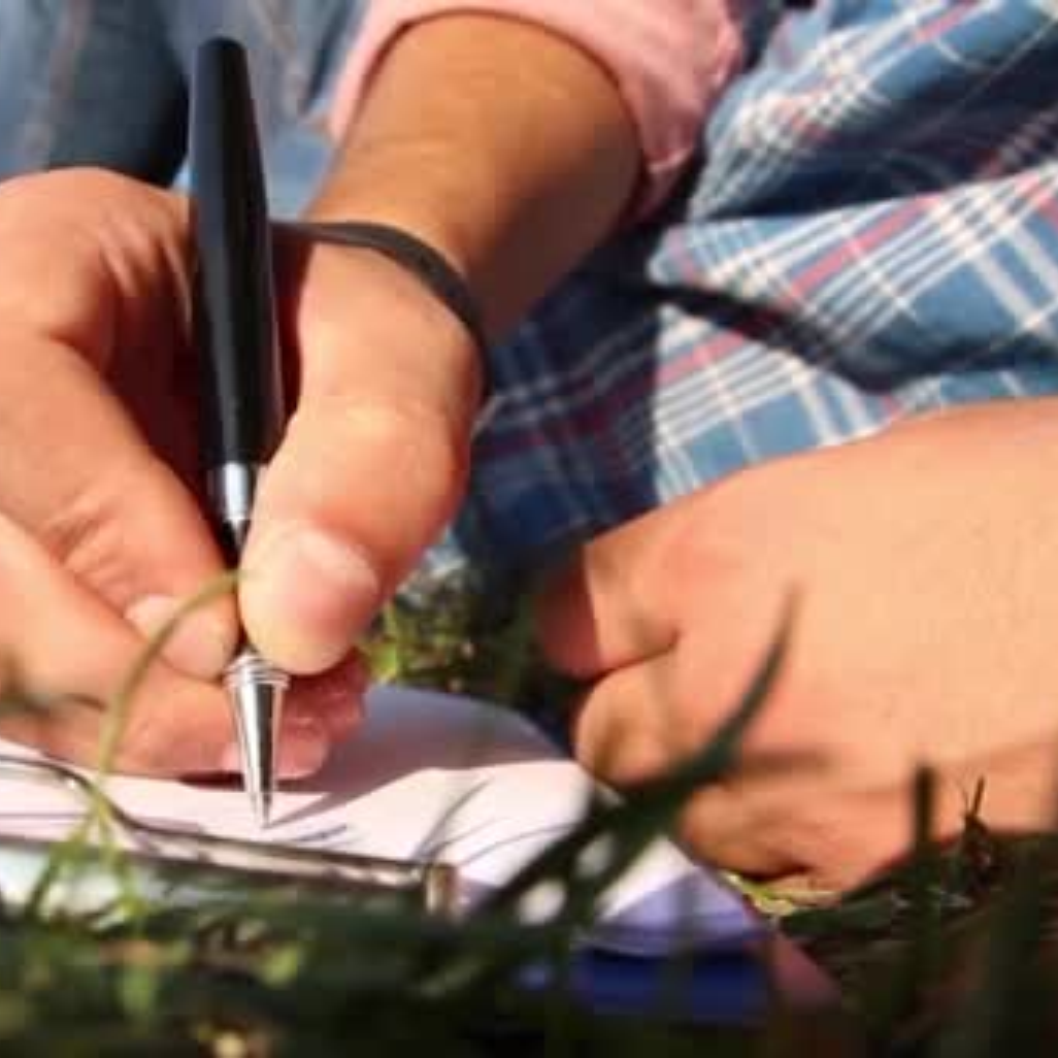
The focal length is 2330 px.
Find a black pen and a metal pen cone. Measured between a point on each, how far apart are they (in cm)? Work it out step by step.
Black pen: pixel (233, 354), depth ≈ 40.4 cm
Metal pen cone: pixel (255, 725), depth ≈ 37.1 cm
Gap in the image plane ≈ 6.2 cm
Depth gap = 40.4 − 37.1 = 3.3 cm
Straight-line distance = √(gap in the image plane² + depth gap²) = √(6.2² + 3.3²) = 7.0 cm
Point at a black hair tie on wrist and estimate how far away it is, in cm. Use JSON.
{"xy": [406, 261], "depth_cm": 46.0}
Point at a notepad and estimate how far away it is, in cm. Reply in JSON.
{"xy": [344, 808], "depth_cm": 36.4}
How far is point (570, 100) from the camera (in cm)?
60.4
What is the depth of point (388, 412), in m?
0.397
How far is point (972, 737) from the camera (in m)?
0.383
